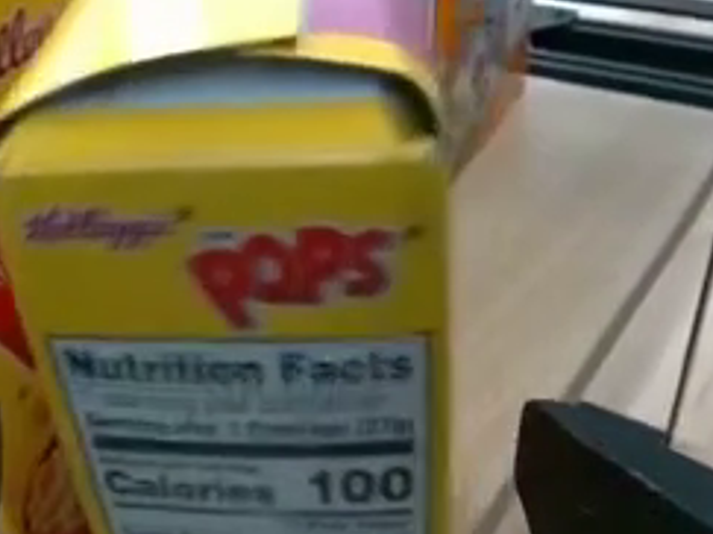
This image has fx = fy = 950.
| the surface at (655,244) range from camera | 26.2 cm |
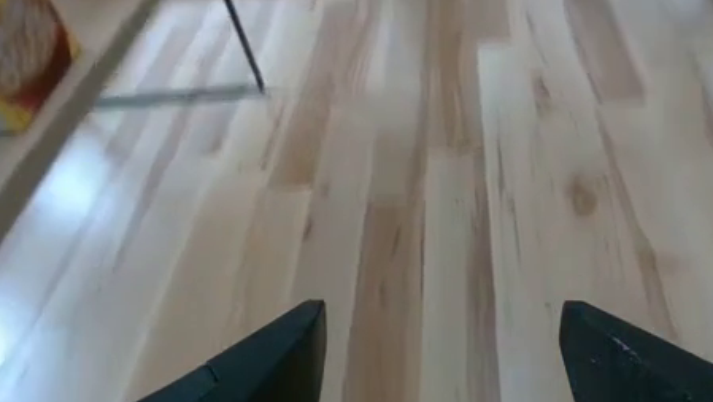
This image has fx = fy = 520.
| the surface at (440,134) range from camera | 41.8 cm |
